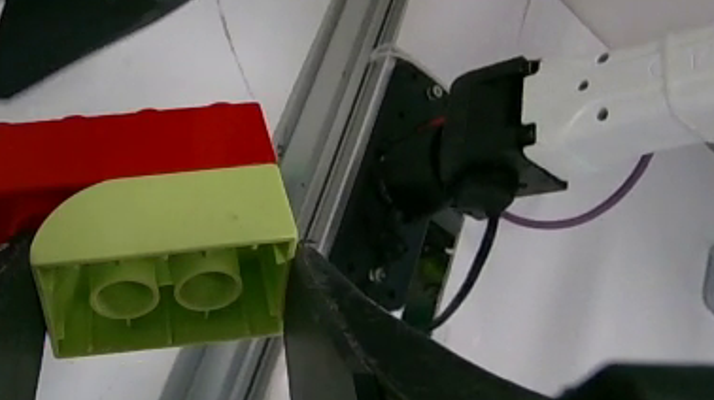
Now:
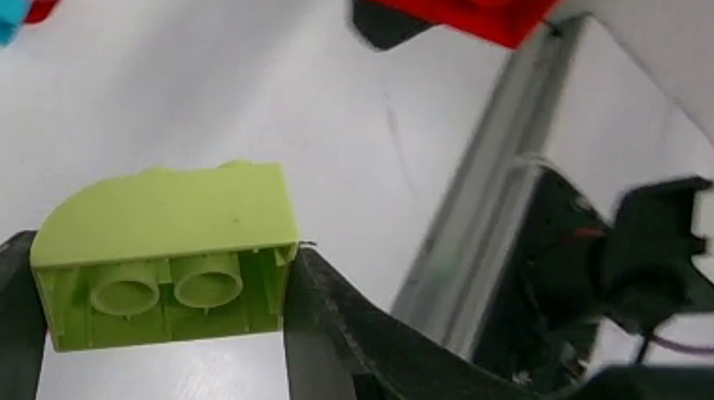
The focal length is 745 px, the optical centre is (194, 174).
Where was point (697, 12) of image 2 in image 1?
out of view
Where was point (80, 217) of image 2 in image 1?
moved
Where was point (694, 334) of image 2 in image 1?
[562, 208]
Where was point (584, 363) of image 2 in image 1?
[450, 253]
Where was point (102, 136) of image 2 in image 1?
out of view
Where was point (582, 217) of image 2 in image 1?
[439, 106]
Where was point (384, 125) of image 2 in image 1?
[219, 33]
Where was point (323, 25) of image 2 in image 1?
out of view
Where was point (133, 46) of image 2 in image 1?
out of view
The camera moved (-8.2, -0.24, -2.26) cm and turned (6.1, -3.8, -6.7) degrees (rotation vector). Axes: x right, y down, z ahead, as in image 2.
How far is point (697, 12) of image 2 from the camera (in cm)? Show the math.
In image 1: out of view, so can't triangulate
Depth ≈ 65.6 cm
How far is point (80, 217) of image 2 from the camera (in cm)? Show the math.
In image 1: it moved, so can't triangulate
Depth ≈ 14.0 cm
